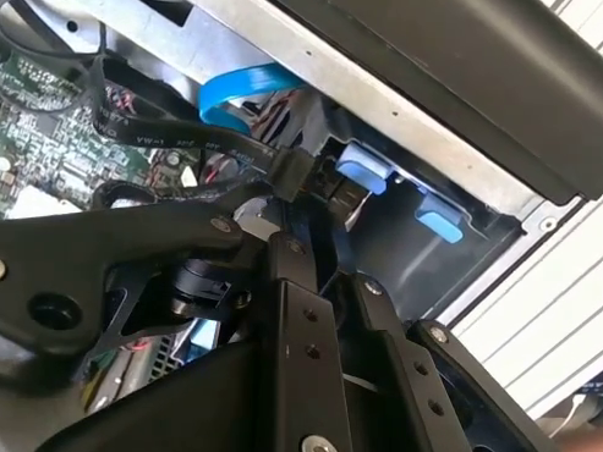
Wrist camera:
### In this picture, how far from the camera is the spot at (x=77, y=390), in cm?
6.6 centimetres

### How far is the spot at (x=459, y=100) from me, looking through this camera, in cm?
13.2 centimetres

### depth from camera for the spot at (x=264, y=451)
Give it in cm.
6.2 centimetres

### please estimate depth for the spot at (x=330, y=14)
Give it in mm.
121 millimetres

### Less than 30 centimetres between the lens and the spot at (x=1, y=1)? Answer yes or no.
yes

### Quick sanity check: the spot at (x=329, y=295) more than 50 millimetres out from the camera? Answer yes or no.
yes

